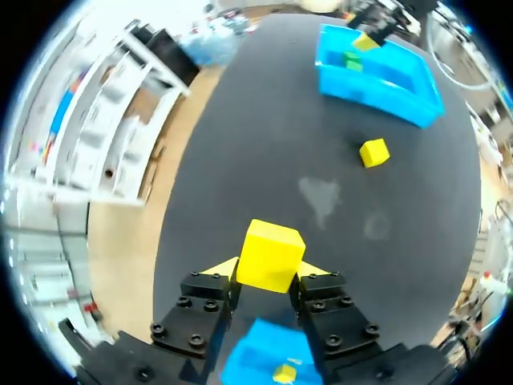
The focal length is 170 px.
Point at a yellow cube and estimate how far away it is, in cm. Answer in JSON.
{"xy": [273, 248], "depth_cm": 9.2}
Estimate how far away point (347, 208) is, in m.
0.218
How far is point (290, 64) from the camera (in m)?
0.270
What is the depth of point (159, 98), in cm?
108.9
